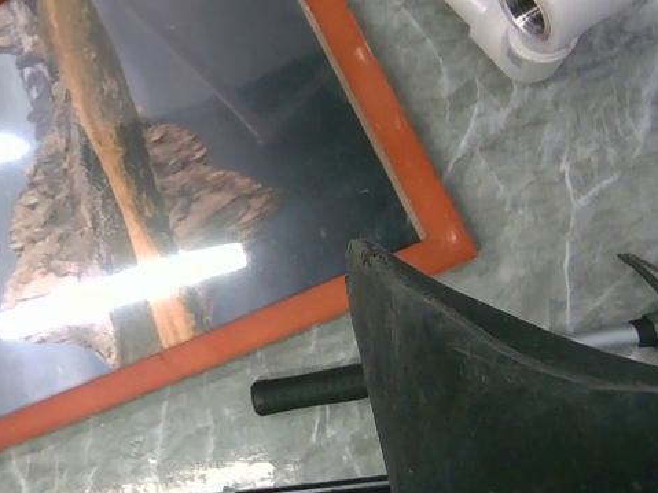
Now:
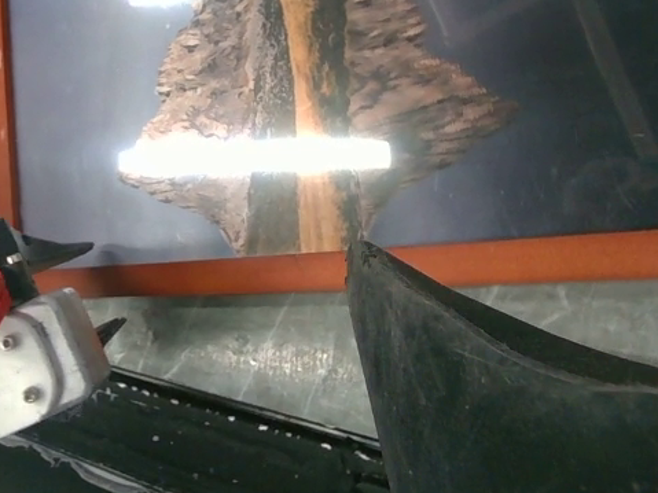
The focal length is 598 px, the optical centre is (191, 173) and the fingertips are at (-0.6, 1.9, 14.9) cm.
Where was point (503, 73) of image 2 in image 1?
[268, 170]
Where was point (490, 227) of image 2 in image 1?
[295, 284]
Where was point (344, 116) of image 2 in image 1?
[167, 229]
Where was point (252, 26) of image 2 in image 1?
[78, 177]
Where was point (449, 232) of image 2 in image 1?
[269, 297]
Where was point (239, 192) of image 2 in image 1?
[102, 315]
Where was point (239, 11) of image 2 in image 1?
[65, 167]
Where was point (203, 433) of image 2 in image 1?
out of view
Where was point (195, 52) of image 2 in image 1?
[37, 209]
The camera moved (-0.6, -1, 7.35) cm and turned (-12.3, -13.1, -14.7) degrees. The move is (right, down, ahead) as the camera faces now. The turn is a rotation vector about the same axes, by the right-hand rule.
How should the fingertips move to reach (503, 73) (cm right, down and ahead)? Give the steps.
In image 1: (268, 170)
Lens distortion: small
With the camera's turn undone = (268, 170) rotated by (12.3, 13.1, 14.7) degrees = (431, 76)
Shift in x = 431 - 503 = -72 px
Pixels from centre = 431 - 191 = 240 px
Depth = (focal length * move right - pixels from centre * move ahead) / shift = (598 * (-0.6) - 240 * 7.35) / (-72) = (-358.8 - 1764) / (-72) = -2122.8 / (-72) = 29.5 cm
Right of the camera ~ 15.6 cm
Down from the camera ~ -4.9 cm
From the fingertips = (right, down, depth) - fingertips = (15.6, -4.9, 29.5) - (-0.6, 1.9, 14.9) = (16.2, -6.8, 14.6) cm
Between the fingers? no
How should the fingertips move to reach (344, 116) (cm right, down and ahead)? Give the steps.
In image 1: (167, 229)
Lens distortion: small
With the camera's turn undone = (167, 229) rotated by (12.3, 13.1, 14.7) degrees = (307, 111)
Shift in x = 307 - 344 = -37 px
Pixels from centre = 307 - 191 = 116 px
Depth = (focal length * move right - pixels from centre * move ahead) / shift = (598 * (-0.6) - 116 * 7.35) / (-37) = (-358.8 - 852.6) / (-37) = -1211.4 / (-37) = 32.7 cm
Right of the camera = (x - centre x) * depth / focal length = (344 - 191) * 32.7 / 598 = 8.4 cm
Down from the camera = (y - centre y) * depth / focal length = (116 - 173) * 32.7 / 598 = -3.1 cm
From the fingertips = (right, down, depth) - fingertips = (8.4, -3.1, 32.7) - (-0.6, 1.9, 14.9) = (9.0, -5.0, 17.8) cm
Between the fingers? no
